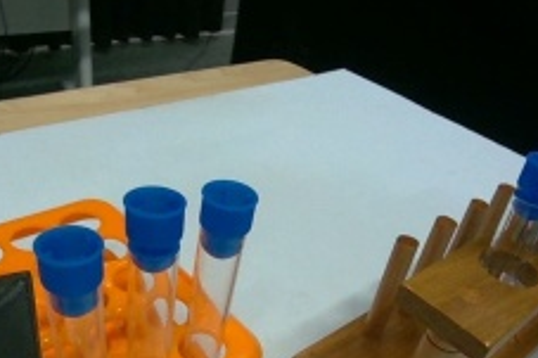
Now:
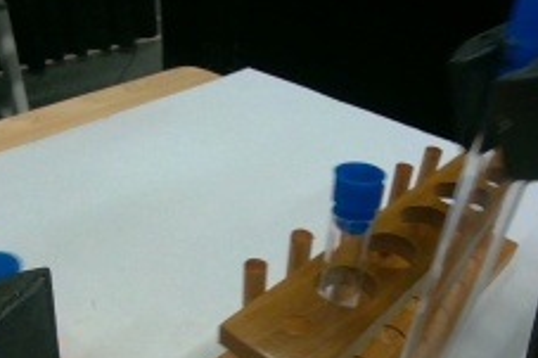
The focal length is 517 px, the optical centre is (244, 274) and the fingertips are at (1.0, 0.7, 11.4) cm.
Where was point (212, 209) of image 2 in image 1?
[317, 194]
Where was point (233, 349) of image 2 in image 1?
[410, 309]
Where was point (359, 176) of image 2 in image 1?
out of view
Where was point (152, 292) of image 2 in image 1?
[268, 261]
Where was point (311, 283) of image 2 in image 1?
[477, 261]
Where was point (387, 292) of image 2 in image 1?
out of view
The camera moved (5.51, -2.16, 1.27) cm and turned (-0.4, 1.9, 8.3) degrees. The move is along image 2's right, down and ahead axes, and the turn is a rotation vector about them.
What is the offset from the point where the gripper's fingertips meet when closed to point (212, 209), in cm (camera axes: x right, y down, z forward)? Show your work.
Same point in image 1: (317, 194)
Lens distortion: small
Without the rotation = (317, 194) rotated by (0.4, -1.9, -8.3) degrees = (287, 182)
Shift in x = 287 - 212 = 75 px
Pixels from centre = 287 - 244 = 43 px
Depth = (focal length × move right - pixels from centre × move ahead) / shift = (517 × 5.51 - 43 × 1.27) / 75 = (2848.67 - 54.61) / 75 = 2794.06 / 75 = 37.3 cm
Right of the camera = (x - centre x) × depth / focal length = (212 - 244) × 37.3 / 517 = -2.3 cm
Down from the camera = (y - centre y) × depth / focal length = (209 - 274) × 37.3 / 517 = -4.7 cm
Offset = (right, down, depth) - fingertips = (-2.3, -4.7, 37.3) - (1.0, 0.7, 11.4) = (-3.3, -5.4, 25.9) cm
Would closing now pinch that exact spot? no
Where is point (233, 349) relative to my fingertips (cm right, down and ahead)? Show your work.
Same point in image 1: (410, 309)
Lens distortion: small
Without the rotation = (410, 309) rotated by (0.4, -1.9, -8.3) degrees = (394, 282)
Shift in x = 394 - 233 = 161 px
Pixels from centre = 394 - 244 = 150 px
Depth = (focal length × move right - pixels from centre × move ahead) / shift = (517 × 5.51 - 150 × 1.27) / 161 = (2848.67 - 190.5) / 161 = 2658.17 / 161 = 16.5 cm
Right of the camera = (x - centre x) × depth / focal length = (233 - 244) × 16.5 / 517 = -0.4 cm
Down from the camera = (y - centre y) × depth / focal length = (349 - 274) × 16.5 / 517 = 2.4 cm
Offset = (right, down, depth) - fingertips = (-0.4, 2.4, 16.5) - (1.0, 0.7, 11.4) = (-1.4, 1.7, 5.1) cm
Would closing now pinch that exact spot? no
